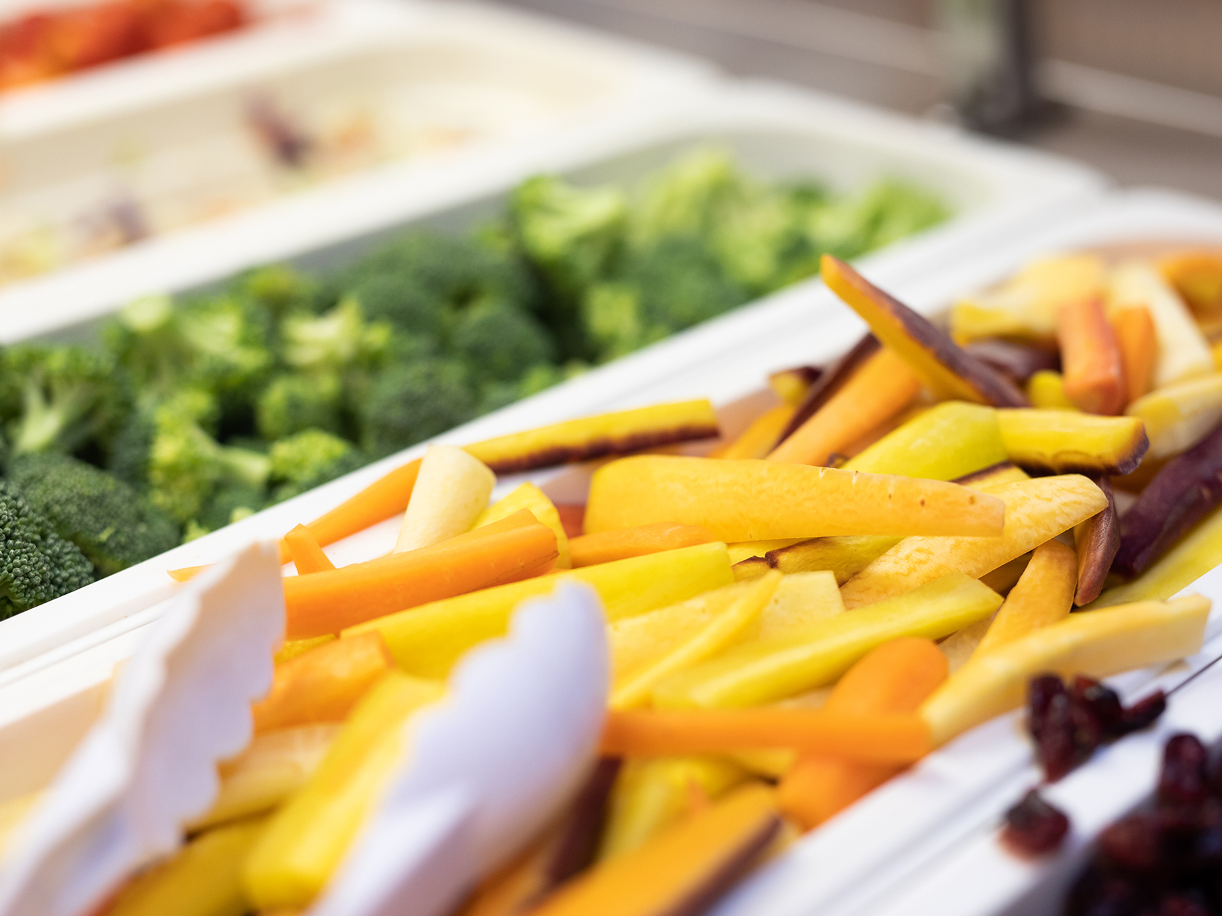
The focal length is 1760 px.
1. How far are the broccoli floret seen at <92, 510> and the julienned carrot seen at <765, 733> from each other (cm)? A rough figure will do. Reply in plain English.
In the real scene, the broccoli floret seen at <92, 510> and the julienned carrot seen at <765, 733> are separated by 17 centimeters, point to point.
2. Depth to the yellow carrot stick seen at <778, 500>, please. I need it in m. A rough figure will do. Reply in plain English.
Along the camera's viewing axis, the yellow carrot stick seen at <778, 500> is 0.35 meters out.
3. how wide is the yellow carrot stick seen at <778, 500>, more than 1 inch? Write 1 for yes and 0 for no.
0
